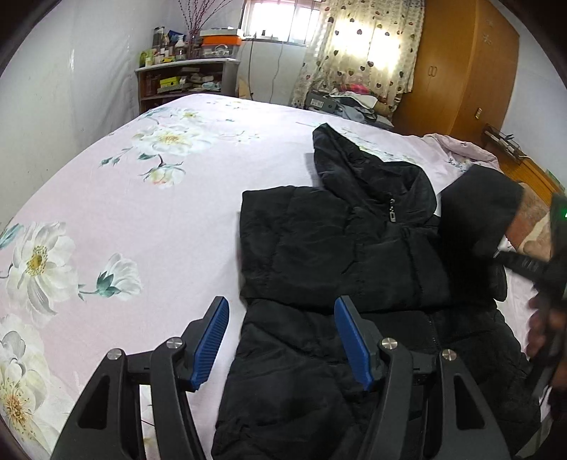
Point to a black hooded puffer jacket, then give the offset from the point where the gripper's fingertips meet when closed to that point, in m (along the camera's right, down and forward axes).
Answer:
(337, 247), offset (0.065, -0.030, 0.111)

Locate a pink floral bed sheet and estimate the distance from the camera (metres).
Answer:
(124,212), 0.256 metres

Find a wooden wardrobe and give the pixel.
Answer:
(460, 71)

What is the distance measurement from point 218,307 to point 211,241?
6.77 inches

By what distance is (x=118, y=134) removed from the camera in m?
0.386

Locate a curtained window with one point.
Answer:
(361, 46)

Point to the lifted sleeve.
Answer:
(478, 212)

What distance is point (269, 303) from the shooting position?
198 mm

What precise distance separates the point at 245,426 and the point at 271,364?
56 millimetres

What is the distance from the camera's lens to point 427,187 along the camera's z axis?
0.385m

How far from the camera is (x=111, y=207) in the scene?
25.2cm

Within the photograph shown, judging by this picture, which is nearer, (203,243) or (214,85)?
(203,243)

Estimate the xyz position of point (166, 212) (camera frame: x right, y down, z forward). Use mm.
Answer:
(-163, -44, 280)

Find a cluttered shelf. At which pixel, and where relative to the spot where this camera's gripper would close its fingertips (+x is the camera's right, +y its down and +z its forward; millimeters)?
[184,81], offset (-683, -1193, 998)

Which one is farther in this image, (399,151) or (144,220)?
(399,151)

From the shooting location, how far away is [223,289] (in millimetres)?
228

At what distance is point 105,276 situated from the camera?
0.625 feet

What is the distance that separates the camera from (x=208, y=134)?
0.481 m

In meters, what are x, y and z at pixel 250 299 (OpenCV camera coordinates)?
(-0.030, 0.057, 0.218)

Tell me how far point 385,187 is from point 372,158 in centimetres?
16.4

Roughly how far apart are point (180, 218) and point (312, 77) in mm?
1646

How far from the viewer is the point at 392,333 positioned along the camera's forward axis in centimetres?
19.2

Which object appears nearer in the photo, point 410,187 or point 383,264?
point 383,264
